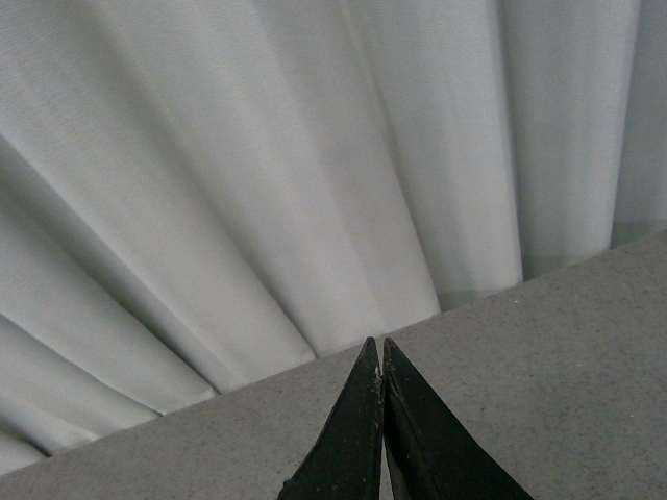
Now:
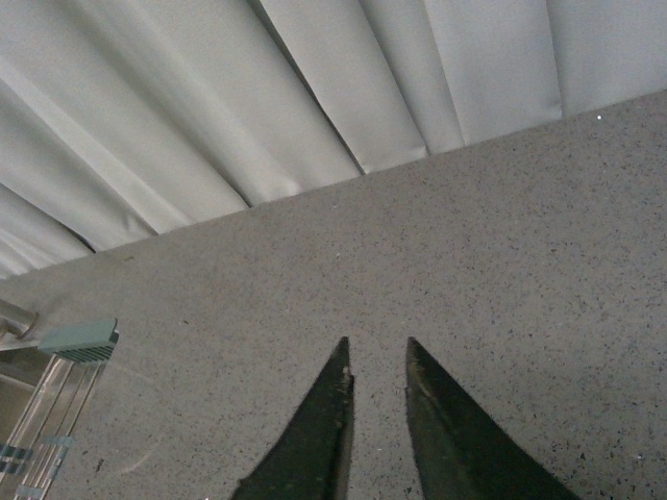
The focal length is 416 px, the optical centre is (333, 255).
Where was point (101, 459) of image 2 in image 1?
out of view
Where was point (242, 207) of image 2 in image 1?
[36, 458]
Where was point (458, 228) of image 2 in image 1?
[234, 481]
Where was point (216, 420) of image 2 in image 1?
out of view
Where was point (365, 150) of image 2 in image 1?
[154, 402]
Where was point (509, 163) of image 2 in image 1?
[274, 407]
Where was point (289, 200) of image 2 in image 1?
[86, 448]
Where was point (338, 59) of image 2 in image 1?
[108, 354]
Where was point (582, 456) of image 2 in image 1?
out of view
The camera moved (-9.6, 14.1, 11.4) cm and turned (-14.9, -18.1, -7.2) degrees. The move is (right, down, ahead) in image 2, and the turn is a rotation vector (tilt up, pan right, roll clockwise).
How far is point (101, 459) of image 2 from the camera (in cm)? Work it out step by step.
Match in image 1: out of view, so can't triangulate
Depth by eye ≈ 45.5 cm
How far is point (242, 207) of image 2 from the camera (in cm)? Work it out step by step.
Match in image 1: (36, 458)
Lens distortion: small
Corrected for the turn = (36, 458) rotated by (14.9, 18.1, 7.2) degrees = (204, 295)
Disparity in y = 295 − 207 = 88 px
Pixels from centre = 295 − 255 = 40 px
Depth = (focal length × move down − pixels from centre × move ahead) / disparity = (416 × 14.1 − 40 × 11.4) / 88 = (5865.6 − 456) / 88 = 5409.6 / 88 = 61.5 cm
